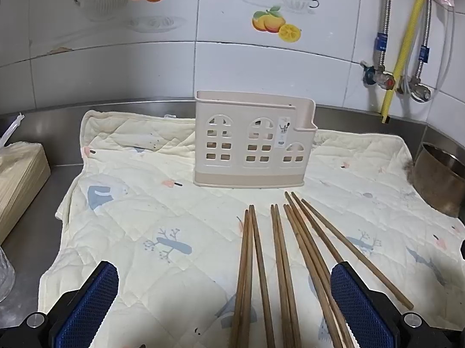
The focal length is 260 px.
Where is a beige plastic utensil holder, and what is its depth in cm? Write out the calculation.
Location: (254, 140)
Edges: (195, 138), (312, 143)
Apparent size = sqrt((312 - 195)**2 + (143 - 138)**2) = 117 px
Real size ~ 18.6 cm
Depth = focal length * real size / apparent size = 260 * 18.6 / 117 = 41.3 cm
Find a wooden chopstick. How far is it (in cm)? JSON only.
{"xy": [254, 219], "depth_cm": 36.5}
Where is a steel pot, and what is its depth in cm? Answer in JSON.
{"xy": [444, 181], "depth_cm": 38.3}
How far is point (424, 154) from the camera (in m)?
0.435
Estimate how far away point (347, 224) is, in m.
0.371
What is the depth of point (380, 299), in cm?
7.4
